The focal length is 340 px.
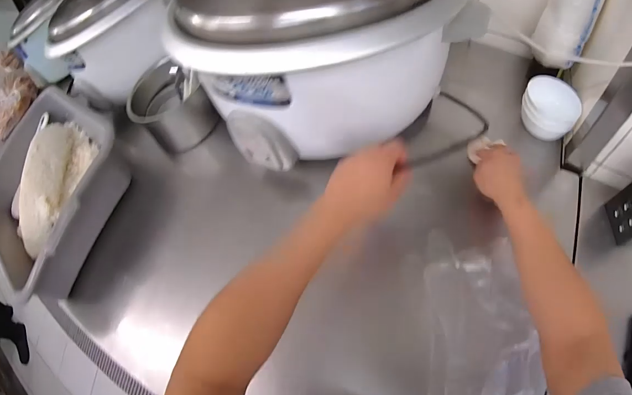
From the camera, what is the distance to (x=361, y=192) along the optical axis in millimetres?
336

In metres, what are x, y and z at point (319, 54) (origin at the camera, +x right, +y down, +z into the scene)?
(-0.001, -0.141, 0.319)

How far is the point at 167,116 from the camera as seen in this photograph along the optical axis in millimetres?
568

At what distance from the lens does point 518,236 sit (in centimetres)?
34.7

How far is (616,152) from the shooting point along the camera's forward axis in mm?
395

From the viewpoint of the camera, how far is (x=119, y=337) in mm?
483

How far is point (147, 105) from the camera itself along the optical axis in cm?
63.1

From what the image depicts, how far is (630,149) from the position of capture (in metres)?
0.369

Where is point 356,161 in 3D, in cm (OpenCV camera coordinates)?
(4.3, -3.9, 36.4)

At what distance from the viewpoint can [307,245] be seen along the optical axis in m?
0.314

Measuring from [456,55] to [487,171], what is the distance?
0.416 m

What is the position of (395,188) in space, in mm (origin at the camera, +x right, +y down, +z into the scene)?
(86, -10, 362)

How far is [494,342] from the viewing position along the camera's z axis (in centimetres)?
37.9
